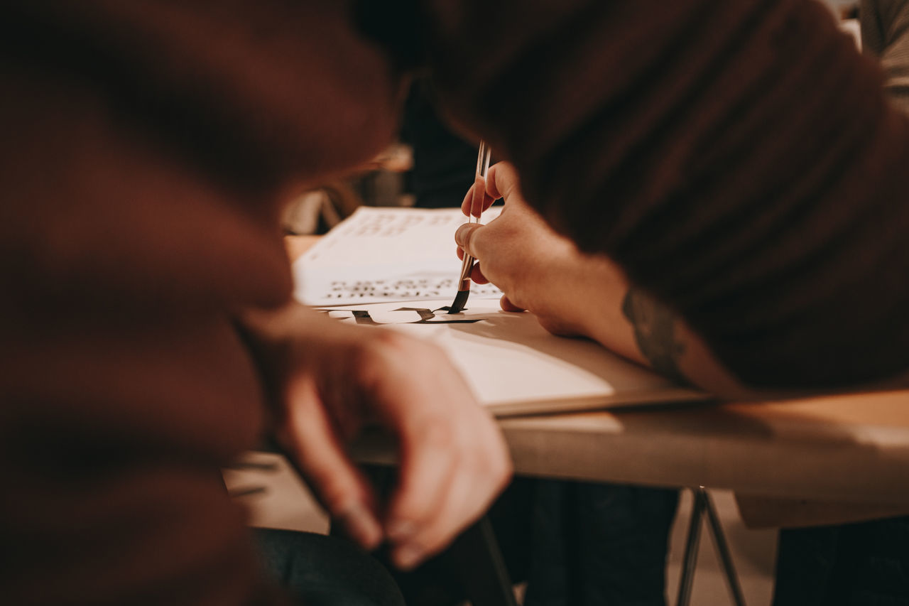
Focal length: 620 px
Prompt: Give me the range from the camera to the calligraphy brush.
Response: 20.2 inches

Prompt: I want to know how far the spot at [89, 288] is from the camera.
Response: 7.4 inches

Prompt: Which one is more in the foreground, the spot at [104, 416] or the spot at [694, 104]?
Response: the spot at [104, 416]

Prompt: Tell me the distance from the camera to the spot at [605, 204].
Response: 9.5 inches

